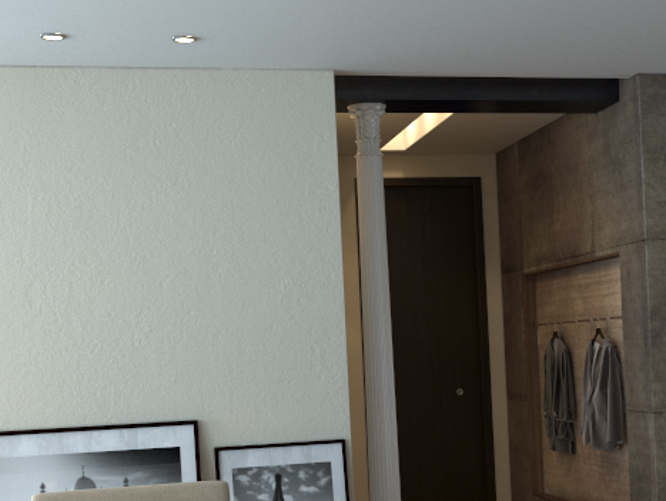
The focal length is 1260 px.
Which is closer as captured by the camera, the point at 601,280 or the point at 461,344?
the point at 601,280

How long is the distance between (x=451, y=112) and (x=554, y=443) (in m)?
2.60

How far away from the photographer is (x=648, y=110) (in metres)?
7.31

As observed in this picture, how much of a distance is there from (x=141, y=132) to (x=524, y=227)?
3.63m

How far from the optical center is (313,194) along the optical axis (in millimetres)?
6962

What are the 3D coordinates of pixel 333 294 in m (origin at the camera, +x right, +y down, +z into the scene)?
(0.00, 0.24, 6.93)

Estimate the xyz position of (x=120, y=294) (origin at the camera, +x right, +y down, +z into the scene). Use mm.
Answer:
(-1100, 237, 6759)

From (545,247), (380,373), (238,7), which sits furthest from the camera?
(545,247)

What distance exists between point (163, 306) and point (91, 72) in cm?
126

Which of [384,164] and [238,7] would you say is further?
[384,164]

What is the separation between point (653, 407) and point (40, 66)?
383cm

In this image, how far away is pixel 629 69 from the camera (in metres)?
7.21

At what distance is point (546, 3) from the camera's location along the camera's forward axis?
5.80m

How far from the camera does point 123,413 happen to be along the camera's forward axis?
6.71m

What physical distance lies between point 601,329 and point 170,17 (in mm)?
3620

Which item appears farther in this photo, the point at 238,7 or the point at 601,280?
the point at 601,280

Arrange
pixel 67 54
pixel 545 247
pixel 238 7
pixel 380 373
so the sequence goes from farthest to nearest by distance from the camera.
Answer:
pixel 545 247 > pixel 380 373 > pixel 67 54 > pixel 238 7

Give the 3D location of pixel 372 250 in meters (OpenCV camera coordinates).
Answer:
(0.23, 0.00, 7.41)

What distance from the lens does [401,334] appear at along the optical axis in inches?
395

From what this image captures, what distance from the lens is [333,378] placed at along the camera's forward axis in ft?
22.6

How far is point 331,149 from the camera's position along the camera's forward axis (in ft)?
23.0

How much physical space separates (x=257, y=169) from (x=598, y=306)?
2.67 metres

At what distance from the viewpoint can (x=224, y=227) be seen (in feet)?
22.6
